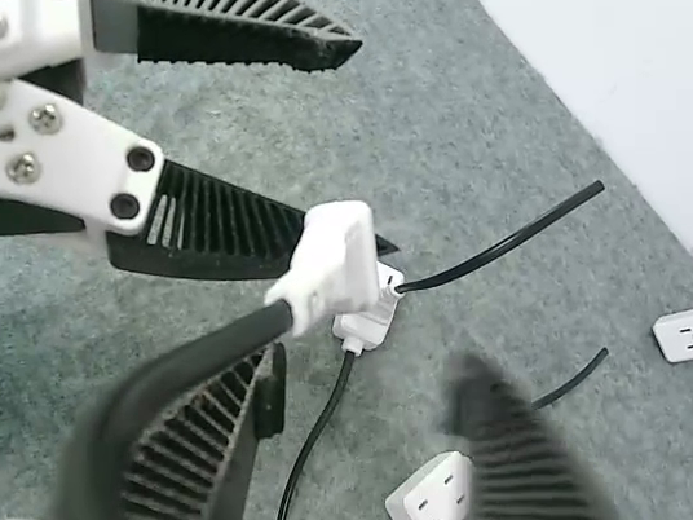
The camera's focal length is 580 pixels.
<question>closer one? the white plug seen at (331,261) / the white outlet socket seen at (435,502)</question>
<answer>the white plug</answer>
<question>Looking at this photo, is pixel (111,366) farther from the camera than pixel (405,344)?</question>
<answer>no</answer>
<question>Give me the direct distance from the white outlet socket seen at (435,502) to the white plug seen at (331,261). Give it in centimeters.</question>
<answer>approximately 23.0 cm</answer>
